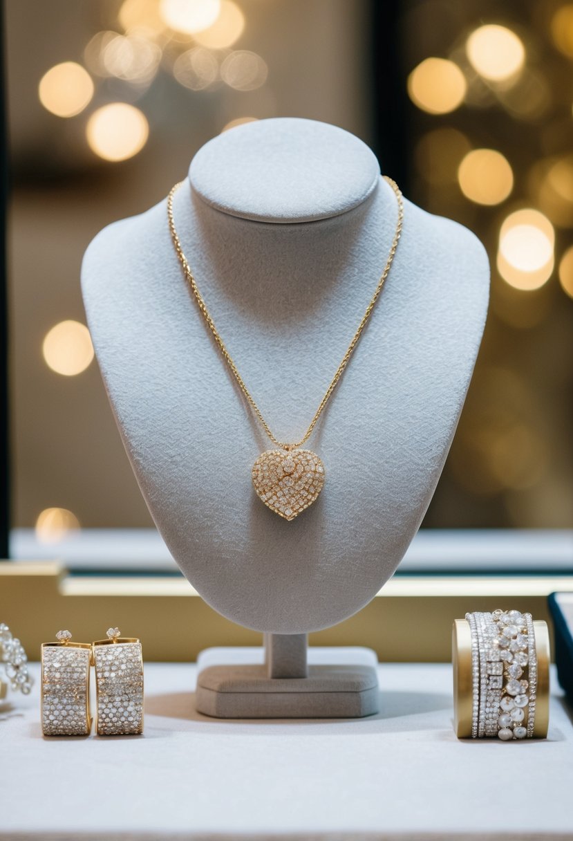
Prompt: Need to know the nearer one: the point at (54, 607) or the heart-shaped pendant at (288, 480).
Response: the heart-shaped pendant at (288, 480)

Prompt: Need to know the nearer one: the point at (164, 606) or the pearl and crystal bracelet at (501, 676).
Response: the pearl and crystal bracelet at (501, 676)

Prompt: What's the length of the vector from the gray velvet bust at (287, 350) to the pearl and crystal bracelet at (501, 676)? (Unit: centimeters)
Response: around 16.8 cm

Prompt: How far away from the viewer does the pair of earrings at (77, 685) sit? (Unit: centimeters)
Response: around 64.7 cm

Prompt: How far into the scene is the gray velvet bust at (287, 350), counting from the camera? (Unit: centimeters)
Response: around 66.3 cm

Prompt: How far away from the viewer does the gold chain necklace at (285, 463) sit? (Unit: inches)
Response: around 25.2 in

